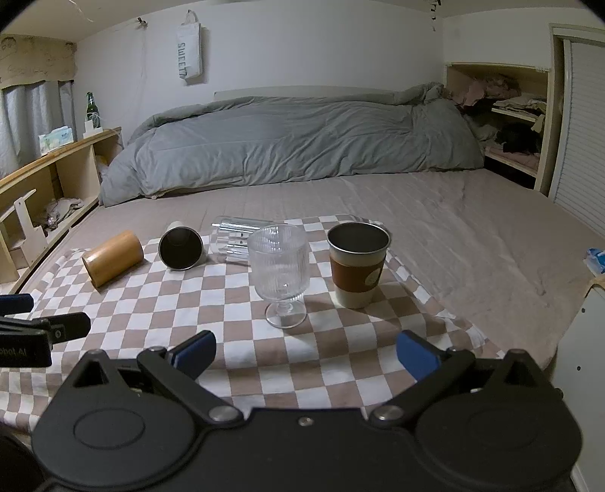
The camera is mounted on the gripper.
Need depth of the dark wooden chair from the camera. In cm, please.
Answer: I can't tell, because I don't see any dark wooden chair.
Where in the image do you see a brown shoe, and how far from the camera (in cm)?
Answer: I can't see the brown shoe here.
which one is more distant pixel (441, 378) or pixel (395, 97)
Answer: pixel (395, 97)
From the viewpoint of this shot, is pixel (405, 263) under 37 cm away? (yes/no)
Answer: no
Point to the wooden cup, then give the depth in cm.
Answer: (112, 258), 44 cm
